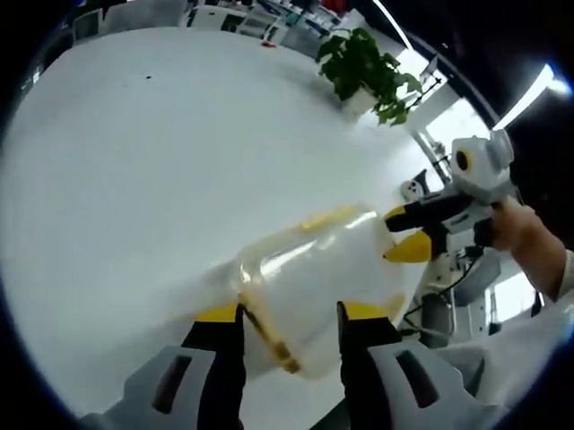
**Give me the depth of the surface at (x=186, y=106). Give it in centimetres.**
22.6 cm.

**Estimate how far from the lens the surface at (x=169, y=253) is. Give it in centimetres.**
14.4 cm.

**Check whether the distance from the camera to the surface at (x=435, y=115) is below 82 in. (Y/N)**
N.

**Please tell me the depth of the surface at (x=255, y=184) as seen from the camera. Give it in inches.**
9.1 in.

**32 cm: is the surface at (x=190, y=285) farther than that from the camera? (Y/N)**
N.

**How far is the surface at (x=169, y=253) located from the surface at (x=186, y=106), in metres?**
0.225 m.

